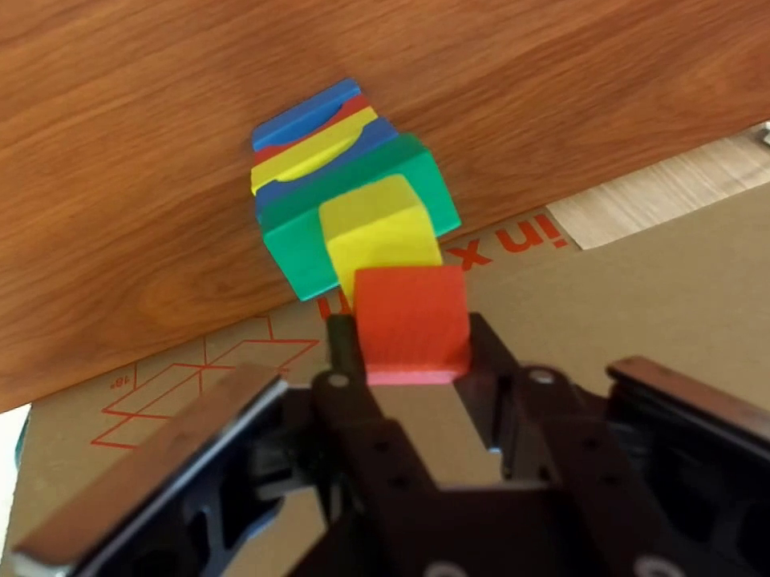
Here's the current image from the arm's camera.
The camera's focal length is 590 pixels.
Would you mind estimating how wide the red block located at x=411, y=297 is, in m?
It measures about 0.03 m.
Range to the yellow block located at x=374, y=219, in m?
It's 0.17 m away.
If you measured from the camera, would the red block located at x=411, y=297 or the wide green block located at x=289, y=219 be closer?
The red block is closer.
If you stretched a string from the wide green block located at x=289, y=219 straight to the red block located at x=411, y=297, how long would it be, in m?
Close to 0.06 m.
